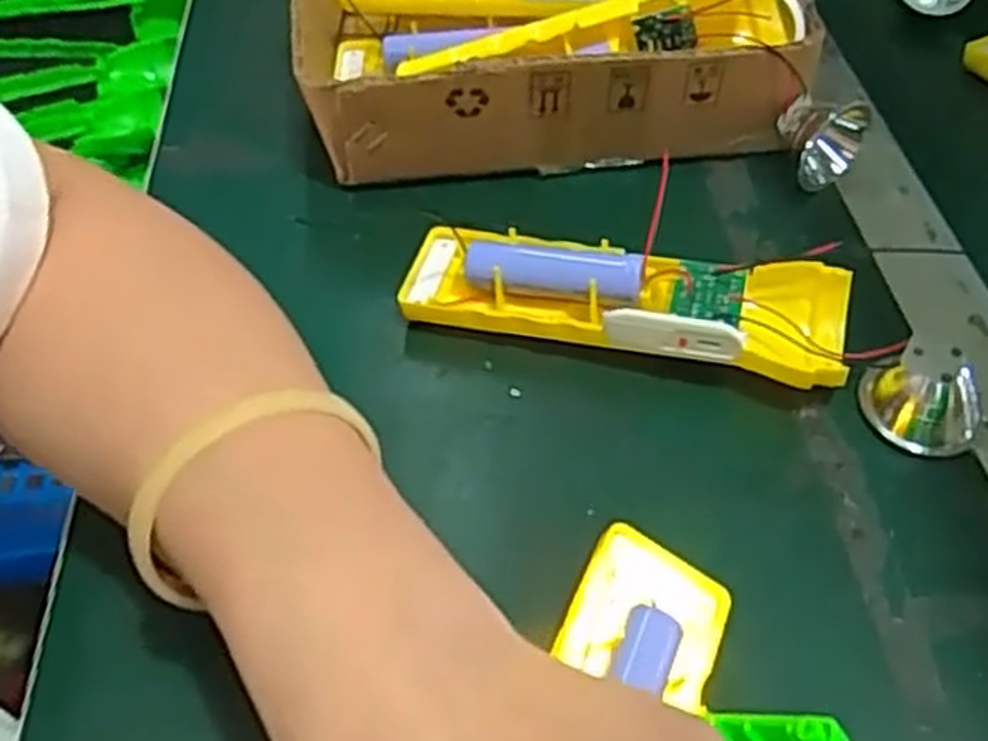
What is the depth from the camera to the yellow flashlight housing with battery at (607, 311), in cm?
37.0
